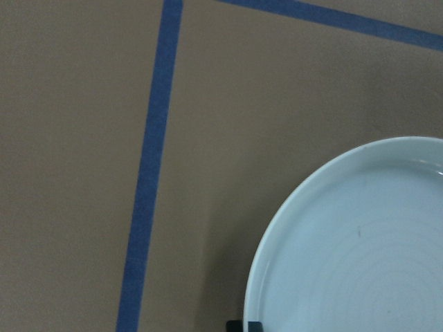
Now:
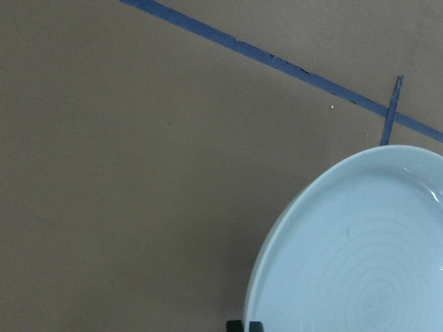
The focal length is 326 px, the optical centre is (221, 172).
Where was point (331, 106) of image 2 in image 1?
out of view
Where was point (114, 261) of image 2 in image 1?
out of view
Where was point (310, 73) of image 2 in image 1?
out of view
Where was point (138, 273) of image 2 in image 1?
out of view
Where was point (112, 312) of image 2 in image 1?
out of view
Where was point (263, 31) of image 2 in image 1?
out of view
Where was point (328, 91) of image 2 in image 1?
out of view
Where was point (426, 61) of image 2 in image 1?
out of view
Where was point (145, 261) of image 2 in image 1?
out of view
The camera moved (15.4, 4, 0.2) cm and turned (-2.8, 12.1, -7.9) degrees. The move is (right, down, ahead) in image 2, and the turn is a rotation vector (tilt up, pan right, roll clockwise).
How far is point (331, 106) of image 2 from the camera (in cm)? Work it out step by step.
Match in image 1: out of view, so can't triangulate
Depth ≈ 28.4 cm
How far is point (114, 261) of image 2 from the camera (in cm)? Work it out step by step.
Match in image 1: out of view, so can't triangulate
Depth ≈ 21.9 cm
